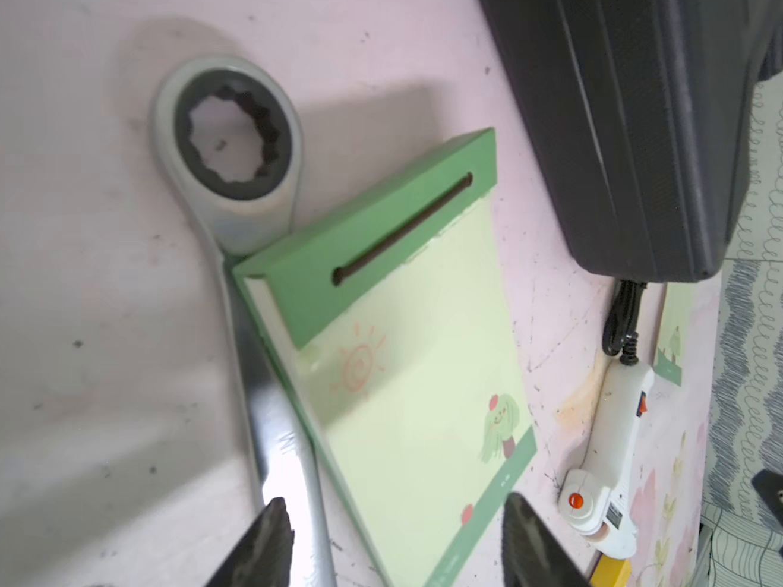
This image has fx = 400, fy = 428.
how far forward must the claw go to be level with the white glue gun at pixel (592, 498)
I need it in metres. 0.091 m
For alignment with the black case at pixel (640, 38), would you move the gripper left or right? Right
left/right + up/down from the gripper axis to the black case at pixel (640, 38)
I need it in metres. Right by 0.077 m and up by 0.098 m
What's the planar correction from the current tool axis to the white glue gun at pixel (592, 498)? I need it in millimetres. Right by 112 mm and down by 112 mm
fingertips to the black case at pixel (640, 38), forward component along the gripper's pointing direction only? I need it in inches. 3.2 in
